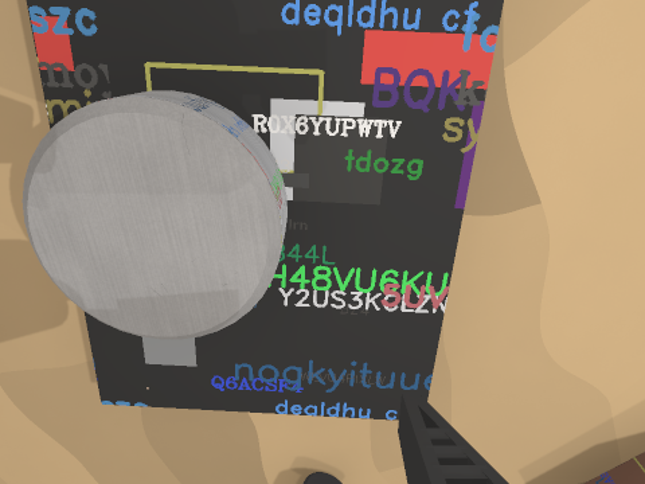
Which object lies further away from the lens, the can at [156, 213] or the book at [347, 170]?

the book

How far away from the viewer does the spot at pixel [579, 194] sit? Roughly is fine.

191 mm

Which is nearer in depth, the spot at pixel [393, 309] or the spot at pixel [70, 192]?

the spot at pixel [70, 192]

What's the depth to the spot at pixel [363, 373]? Roughly is fine.

202 mm

